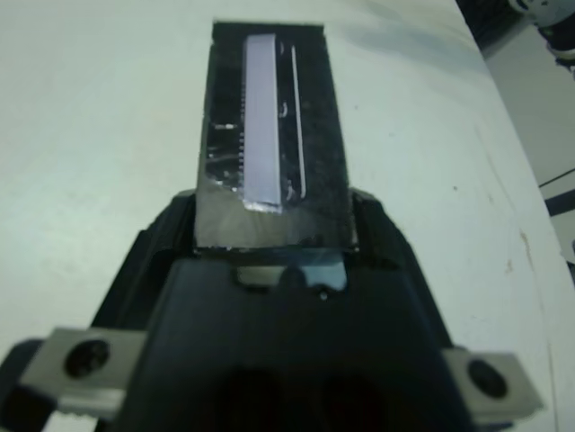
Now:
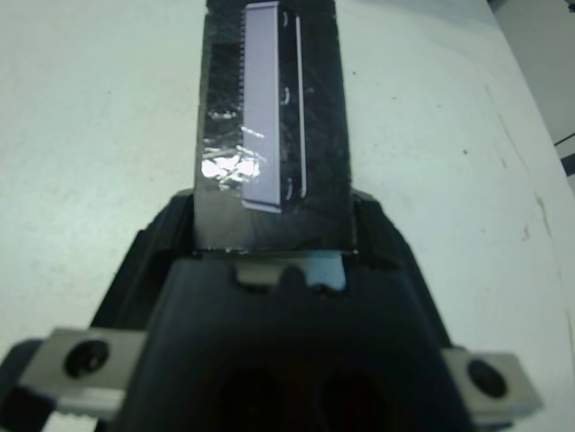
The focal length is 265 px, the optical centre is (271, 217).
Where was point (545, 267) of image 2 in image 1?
[529, 301]
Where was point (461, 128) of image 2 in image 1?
[450, 164]
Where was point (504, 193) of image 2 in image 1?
[490, 228]
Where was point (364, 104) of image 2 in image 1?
[361, 137]
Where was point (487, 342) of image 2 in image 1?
hidden
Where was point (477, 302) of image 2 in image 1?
[462, 330]
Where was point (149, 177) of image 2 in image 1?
[156, 189]
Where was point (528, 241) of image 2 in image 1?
[512, 274]
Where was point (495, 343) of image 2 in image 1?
hidden
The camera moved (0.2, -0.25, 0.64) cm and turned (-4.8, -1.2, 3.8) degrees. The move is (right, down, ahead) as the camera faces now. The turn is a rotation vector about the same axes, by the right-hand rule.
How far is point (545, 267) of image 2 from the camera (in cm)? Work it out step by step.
Match in image 1: (529, 301)
Lens distortion: too large to triangulate
Estimated depth ≈ 15.9 cm
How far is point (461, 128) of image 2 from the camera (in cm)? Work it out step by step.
Match in image 1: (450, 164)
Lens distortion: small
Corrected for the turn = (450, 164) rotated by (4.8, 1.2, -3.8) degrees = (458, 127)
Disparity in x = 458 - 461 = -3 px, too small to triangulate
Estimated depth ≈ 18.8 cm
